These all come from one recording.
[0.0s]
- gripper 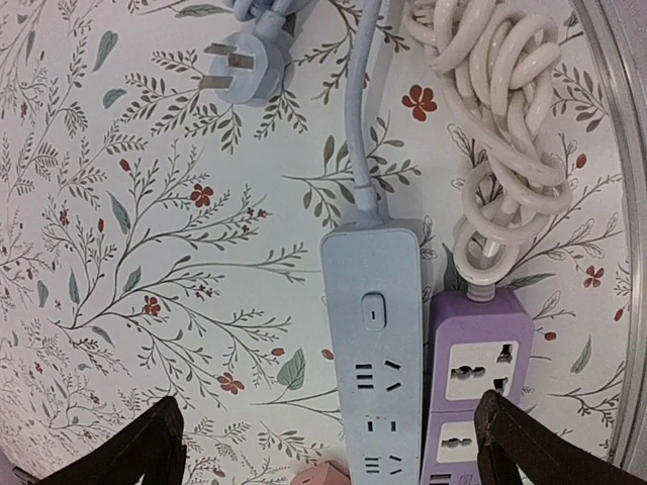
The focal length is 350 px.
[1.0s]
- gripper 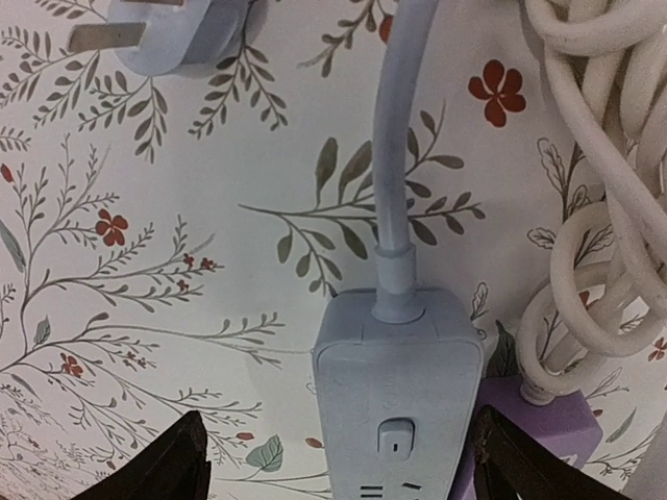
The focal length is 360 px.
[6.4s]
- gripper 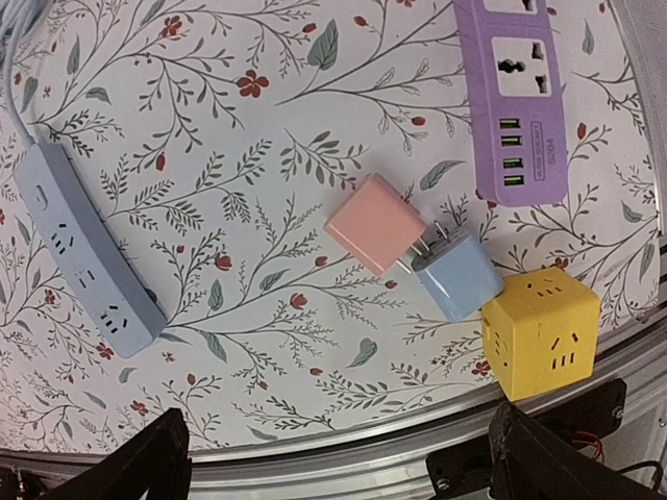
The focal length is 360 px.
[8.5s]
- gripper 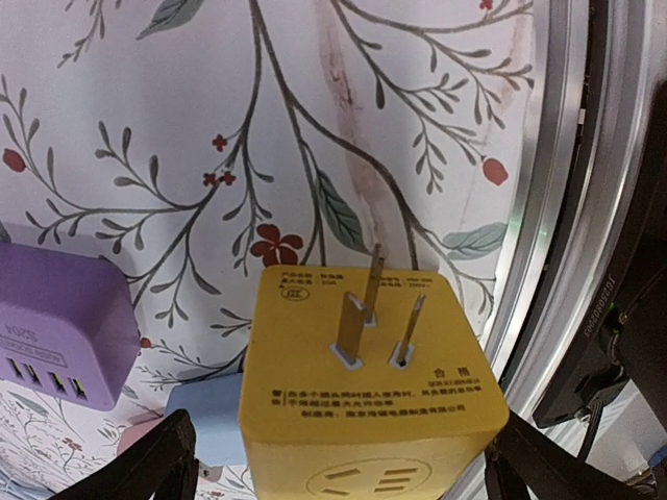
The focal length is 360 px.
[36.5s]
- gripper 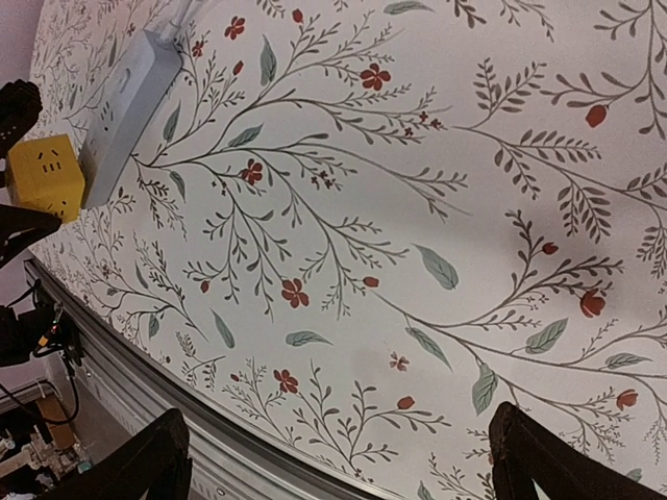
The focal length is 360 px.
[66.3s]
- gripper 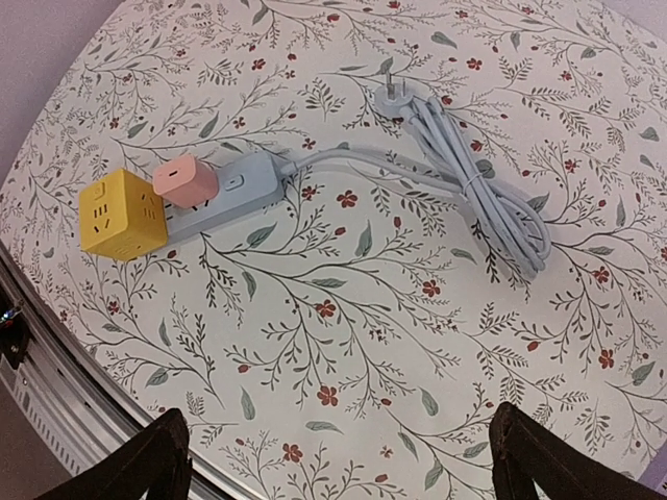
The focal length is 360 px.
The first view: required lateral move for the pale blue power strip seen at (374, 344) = right
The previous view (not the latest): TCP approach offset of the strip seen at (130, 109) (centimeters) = 17
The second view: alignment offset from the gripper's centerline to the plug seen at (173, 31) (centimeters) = 4 to the left, 10 up
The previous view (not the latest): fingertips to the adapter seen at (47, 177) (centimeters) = 27
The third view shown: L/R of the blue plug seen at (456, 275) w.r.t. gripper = right
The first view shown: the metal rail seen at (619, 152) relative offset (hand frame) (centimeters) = 16 to the right, 7 up, 8 forward
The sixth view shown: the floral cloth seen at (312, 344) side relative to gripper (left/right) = left
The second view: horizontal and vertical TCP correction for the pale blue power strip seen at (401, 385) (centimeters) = 2 to the right, 2 up
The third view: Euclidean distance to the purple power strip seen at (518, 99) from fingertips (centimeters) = 18
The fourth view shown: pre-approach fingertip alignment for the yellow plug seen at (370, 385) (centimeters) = 1 to the right, 3 up
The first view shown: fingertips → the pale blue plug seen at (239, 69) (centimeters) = 15
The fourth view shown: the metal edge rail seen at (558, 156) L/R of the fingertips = right
